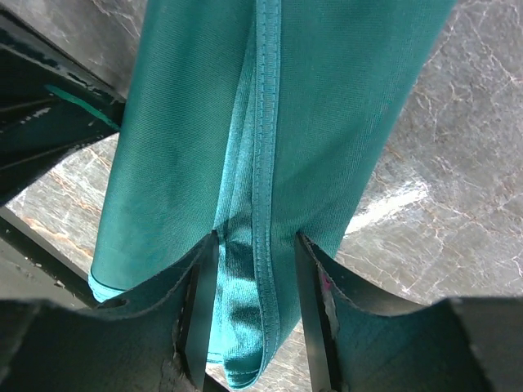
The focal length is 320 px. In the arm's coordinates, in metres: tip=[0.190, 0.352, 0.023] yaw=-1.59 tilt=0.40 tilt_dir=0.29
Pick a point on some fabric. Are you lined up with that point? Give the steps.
Fabric: at (265, 102)
Going straight down, the gripper lands at: (255, 241)
Error right in the picture ≈ 0.005 m
Error up in the picture ≈ 0.063 m
Picture right, in the arm's axes = (cos(yaw), sin(yaw)) = (cos(-1.59), sin(-1.59)) = (-0.019, -1.000)
Picture up, in the arm's axes = (-sin(yaw), cos(yaw)) = (1.000, -0.019)
Move = error right × picture right + error up × picture up = 0.005 × (-0.019, -1.000) + 0.063 × (1.000, -0.019) = (0.063, -0.006) m
Target = tip + move = (0.190, 0.352) + (0.063, -0.006) = (0.253, 0.346) m
Distance to move = √(0.063² + (-0.006)²) = 0.063 m
Lined up (within 0.02 m)? 0.063 ≥ 0.02, so no
